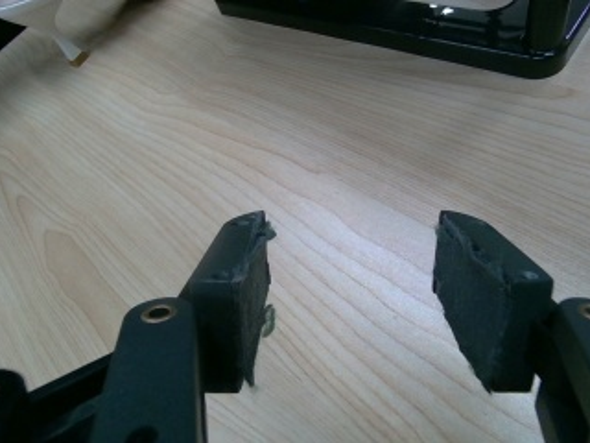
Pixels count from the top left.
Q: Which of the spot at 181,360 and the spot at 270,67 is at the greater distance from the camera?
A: the spot at 270,67
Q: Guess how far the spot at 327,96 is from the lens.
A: 24.2 centimeters
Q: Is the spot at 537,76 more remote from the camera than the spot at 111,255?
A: no
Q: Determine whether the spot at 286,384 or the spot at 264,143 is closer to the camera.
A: the spot at 286,384
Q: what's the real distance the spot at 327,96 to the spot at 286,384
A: 16.3 centimeters
